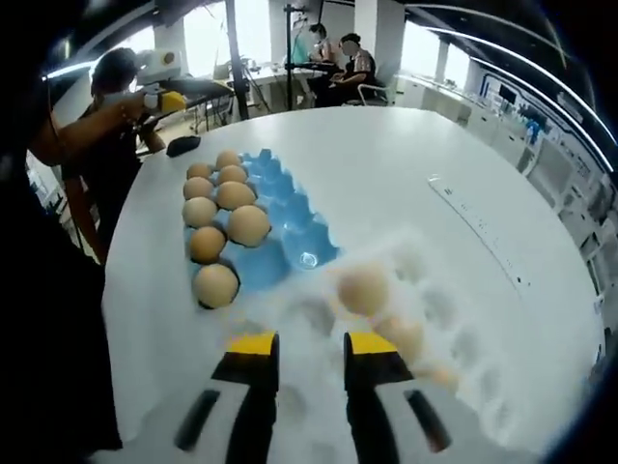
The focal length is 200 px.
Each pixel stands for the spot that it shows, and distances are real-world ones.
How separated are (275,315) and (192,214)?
0.140 m

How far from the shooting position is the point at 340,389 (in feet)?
0.371

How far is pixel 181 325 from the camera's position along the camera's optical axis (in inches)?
6.46

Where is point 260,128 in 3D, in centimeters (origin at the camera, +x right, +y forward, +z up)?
(-13.4, 45.7, 28.3)

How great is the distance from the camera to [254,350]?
0.280 feet

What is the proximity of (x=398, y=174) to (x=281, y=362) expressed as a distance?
0.331 meters

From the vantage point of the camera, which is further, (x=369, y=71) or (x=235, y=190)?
(x=369, y=71)

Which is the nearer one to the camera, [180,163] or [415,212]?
[415,212]

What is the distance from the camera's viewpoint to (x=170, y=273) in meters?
0.201

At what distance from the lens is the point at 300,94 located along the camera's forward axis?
6.000 ft

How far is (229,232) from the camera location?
182 mm

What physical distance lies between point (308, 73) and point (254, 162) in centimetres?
183.1

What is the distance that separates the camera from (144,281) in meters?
0.191

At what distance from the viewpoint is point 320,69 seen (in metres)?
1.478

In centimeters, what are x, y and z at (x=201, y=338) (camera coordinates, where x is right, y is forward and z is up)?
(-9.1, 13.3, -8.2)

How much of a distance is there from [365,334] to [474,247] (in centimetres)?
24.4

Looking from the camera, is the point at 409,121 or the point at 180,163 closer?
the point at 180,163

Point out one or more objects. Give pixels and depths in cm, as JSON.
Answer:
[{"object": "large white tabletop", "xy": [406, 184], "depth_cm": 30.6}, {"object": "white tray", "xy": [425, 309], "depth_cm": 14.7}, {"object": "blue egg tray", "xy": [290, 237], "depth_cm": 19.7}]
